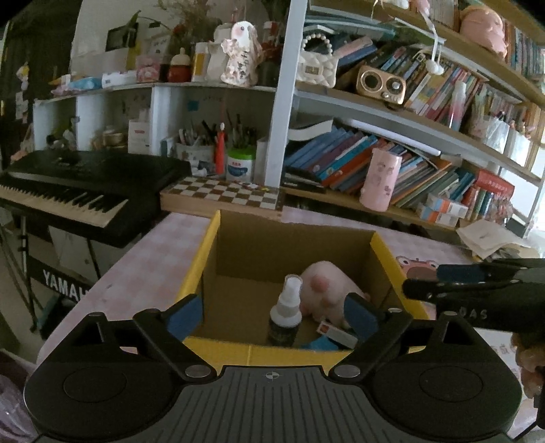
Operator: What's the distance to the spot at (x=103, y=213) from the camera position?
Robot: 48.3 cm
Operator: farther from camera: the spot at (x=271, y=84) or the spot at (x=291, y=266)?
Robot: the spot at (x=271, y=84)
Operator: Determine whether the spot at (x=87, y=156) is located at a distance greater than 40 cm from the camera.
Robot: yes
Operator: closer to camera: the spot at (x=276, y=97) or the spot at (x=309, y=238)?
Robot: the spot at (x=309, y=238)
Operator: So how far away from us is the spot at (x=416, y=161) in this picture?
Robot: 64.9 cm
